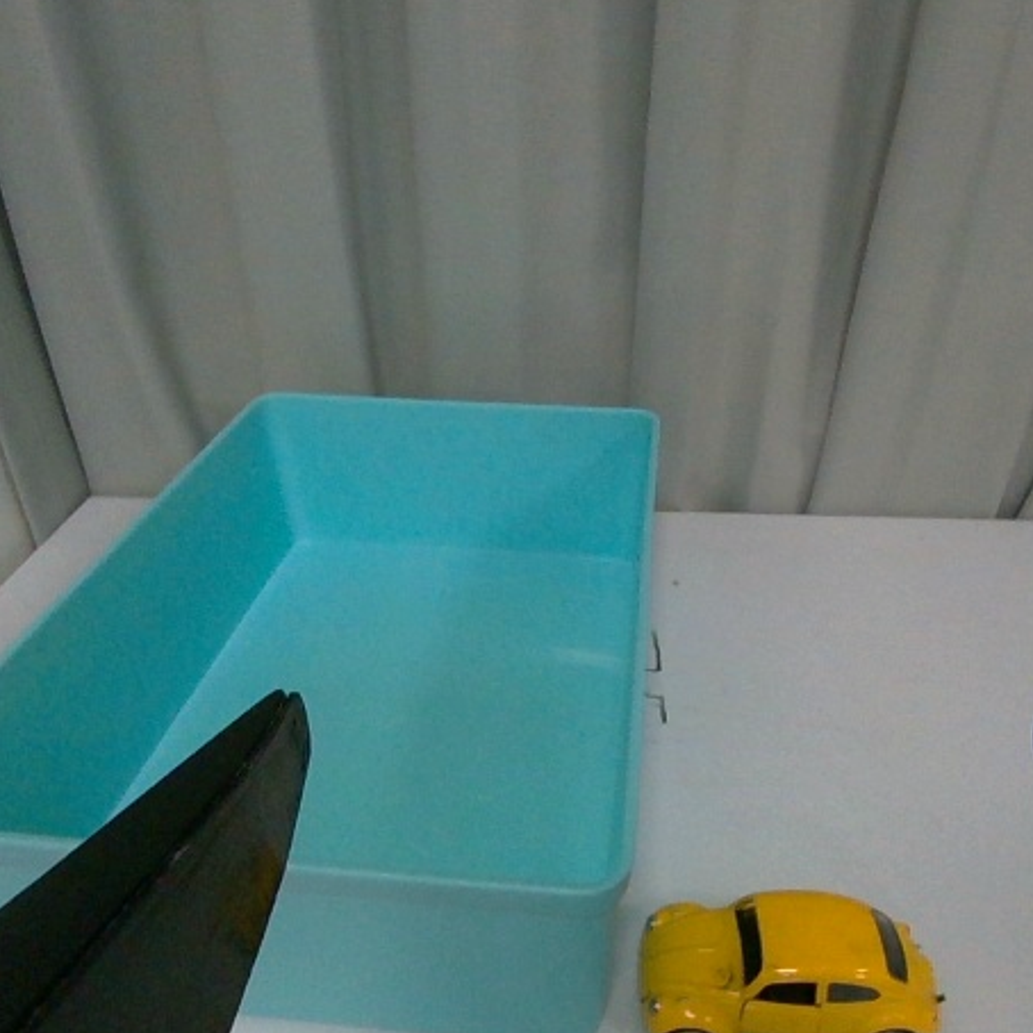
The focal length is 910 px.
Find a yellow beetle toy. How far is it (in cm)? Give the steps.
Position in the image: (792, 963)
Edge pixels: (640, 964), (931, 964)
Span in pixels = 931 - 640 = 291 px
True span ≈ 10.1 cm
Depth = focal length * true span / span in pixels = 910 * 10.1 / 291 = 31.6 cm
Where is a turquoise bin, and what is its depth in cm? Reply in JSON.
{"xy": [444, 412], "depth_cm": 52.5}
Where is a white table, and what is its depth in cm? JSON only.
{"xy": [988, 676], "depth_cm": 49.1}
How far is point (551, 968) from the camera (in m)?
0.277
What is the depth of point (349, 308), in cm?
53.9
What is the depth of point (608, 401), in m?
0.584
